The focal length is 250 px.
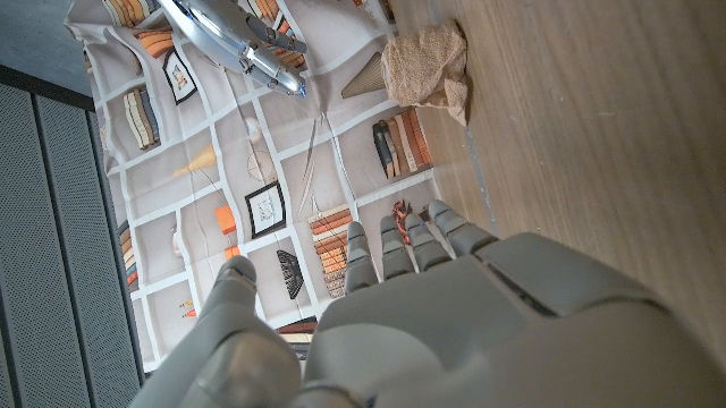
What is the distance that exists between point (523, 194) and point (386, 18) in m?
0.549

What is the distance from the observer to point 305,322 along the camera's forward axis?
0.598 meters

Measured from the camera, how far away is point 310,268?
23.75 inches

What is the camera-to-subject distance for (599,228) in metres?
0.140

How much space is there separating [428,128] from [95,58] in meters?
0.969

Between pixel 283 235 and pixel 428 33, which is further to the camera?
pixel 283 235

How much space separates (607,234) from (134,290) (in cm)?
93.5

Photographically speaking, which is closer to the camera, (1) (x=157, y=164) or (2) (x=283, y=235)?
(2) (x=283, y=235)

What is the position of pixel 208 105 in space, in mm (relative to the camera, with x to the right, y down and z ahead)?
(-386, -249, 653)

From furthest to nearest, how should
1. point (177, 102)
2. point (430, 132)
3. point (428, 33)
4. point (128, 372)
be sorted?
point (128, 372), point (177, 102), point (430, 132), point (428, 33)

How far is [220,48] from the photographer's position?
28.8cm

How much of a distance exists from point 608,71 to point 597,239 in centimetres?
8.2

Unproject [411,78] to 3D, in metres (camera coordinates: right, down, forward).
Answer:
(0.056, -0.126, 0.262)

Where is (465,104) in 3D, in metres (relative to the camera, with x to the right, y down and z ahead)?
(0.124, -0.111, 0.289)

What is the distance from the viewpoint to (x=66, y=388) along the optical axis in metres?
1.005

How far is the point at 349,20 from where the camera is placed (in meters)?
0.596

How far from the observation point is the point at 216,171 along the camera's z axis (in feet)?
2.109

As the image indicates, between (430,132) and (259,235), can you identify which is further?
(259,235)

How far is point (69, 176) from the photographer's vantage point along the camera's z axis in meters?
1.179

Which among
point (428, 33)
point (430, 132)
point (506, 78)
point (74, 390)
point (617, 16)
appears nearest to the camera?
point (617, 16)

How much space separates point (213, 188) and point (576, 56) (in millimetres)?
702

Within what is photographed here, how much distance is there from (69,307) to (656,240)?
5.557ft

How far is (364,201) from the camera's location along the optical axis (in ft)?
1.932
